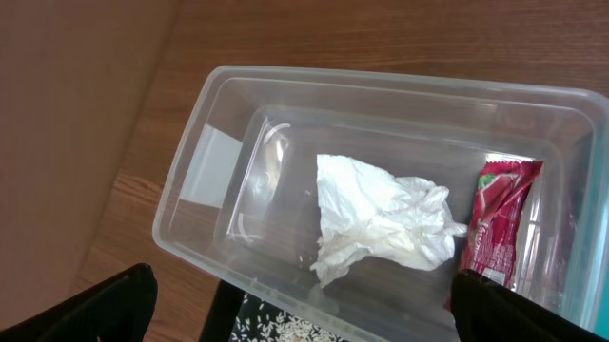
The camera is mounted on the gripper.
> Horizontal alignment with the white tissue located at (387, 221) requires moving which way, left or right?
The white tissue located at (387, 221)? right.
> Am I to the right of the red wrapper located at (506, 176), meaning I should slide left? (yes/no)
no
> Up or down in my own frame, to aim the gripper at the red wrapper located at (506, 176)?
To aim directly at the red wrapper located at (506, 176), the end effector must shift, in its own frame, down.
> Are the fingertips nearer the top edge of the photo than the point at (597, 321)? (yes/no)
Yes.
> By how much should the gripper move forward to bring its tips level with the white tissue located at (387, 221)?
Still 15.3 cm.
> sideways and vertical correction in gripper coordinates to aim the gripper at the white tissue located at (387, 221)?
Move 7.2 cm to the right and 8.6 cm down.
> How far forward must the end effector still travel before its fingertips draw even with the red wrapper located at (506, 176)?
15.7 cm from the fingertips.
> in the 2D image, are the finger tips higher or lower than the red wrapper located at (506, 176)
In the 2D image, the finger tips appear lower than the red wrapper located at (506, 176).
